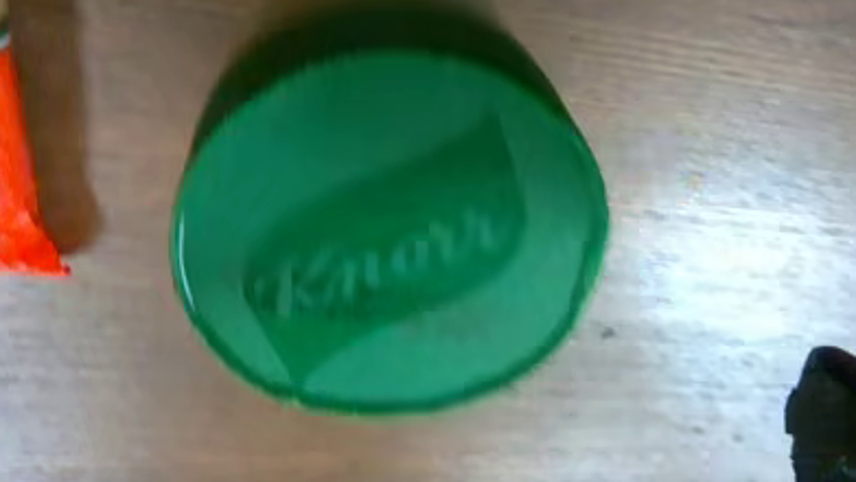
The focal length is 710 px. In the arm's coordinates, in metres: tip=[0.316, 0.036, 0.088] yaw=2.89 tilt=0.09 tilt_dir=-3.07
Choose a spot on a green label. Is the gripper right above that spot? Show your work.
Green label: at (392, 244)
Spot straight below the gripper: (415, 314)
Error right in the image ≈ -0.003 m
Error up in the image ≈ 0.014 m
Image right, in the arm's axes = (cos(yaw), sin(yaw)) = (cos(2.89), sin(2.89)) = (-0.969, 0.249)
Image up, in the arm's axes = (-sin(yaw), cos(yaw)) = (-0.249, -0.969)
Move = error right × image right + error up × image up = -0.003 × (-0.969, 0.249) + 0.014 × (-0.249, -0.969) = (-0.001, -0.014) m
New position = tip + move = (0.316, 0.036) + (-0.001, -0.014) = (0.315, 0.022) m
Length of the move = √((-0.001)² + (-0.014)²) = 0.014 m
Lined up (within 0.02 m)? 0.014 < 0.02, so yes
